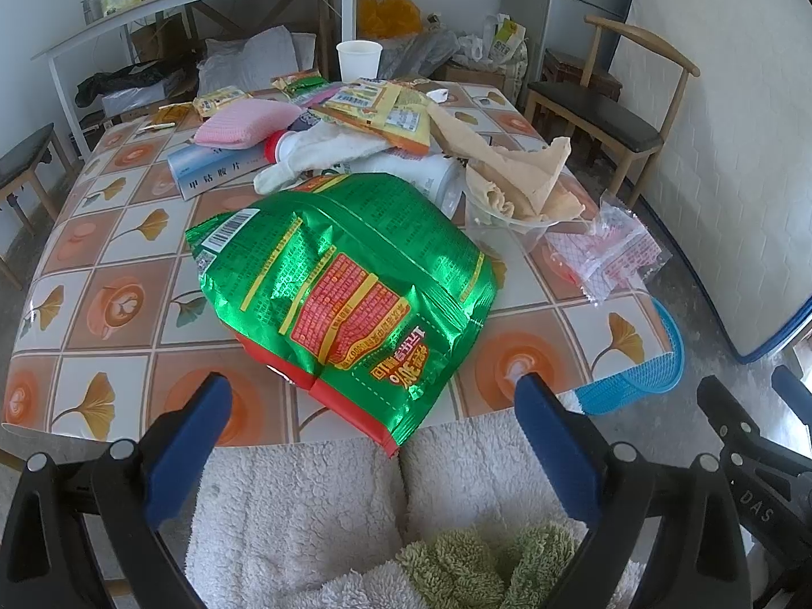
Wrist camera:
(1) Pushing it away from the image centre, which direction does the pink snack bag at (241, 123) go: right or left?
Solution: left
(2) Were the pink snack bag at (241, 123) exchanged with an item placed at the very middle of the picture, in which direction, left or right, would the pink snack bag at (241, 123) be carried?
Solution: right
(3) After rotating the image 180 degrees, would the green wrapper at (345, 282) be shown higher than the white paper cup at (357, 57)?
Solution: yes
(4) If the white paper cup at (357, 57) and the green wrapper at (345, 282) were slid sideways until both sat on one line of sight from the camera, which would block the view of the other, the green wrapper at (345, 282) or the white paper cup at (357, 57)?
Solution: the green wrapper
